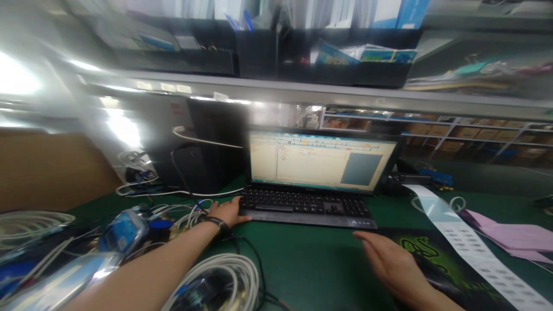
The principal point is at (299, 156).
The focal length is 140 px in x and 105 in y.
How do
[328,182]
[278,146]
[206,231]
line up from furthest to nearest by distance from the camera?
1. [328,182]
2. [278,146]
3. [206,231]

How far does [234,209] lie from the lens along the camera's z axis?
1.166 feet

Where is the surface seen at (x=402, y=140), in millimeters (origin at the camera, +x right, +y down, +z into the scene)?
(288, -60, 384)

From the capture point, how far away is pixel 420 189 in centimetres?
51.9

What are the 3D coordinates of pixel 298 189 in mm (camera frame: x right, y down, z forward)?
(-4, 163, 513)

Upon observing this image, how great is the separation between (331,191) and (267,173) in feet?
0.810

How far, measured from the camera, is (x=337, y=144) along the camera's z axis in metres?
0.386

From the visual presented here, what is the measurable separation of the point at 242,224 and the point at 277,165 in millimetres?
236

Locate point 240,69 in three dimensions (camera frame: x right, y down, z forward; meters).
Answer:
(-0.122, -0.239, 0.282)

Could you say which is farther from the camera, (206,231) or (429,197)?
(429,197)

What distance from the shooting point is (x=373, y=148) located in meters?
0.382

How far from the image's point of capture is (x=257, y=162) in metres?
0.439

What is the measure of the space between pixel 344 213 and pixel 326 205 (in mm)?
63

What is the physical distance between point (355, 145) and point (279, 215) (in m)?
0.353

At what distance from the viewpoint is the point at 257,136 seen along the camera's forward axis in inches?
15.51

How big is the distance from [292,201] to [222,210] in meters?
0.202

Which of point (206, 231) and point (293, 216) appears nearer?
point (206, 231)

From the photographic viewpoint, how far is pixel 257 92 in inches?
12.83

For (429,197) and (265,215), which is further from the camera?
(429,197)

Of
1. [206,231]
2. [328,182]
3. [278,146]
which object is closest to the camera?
[206,231]

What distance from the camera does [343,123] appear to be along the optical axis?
4.180 metres

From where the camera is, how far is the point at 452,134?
4.436 metres

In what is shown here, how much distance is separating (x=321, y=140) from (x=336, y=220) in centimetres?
31.5
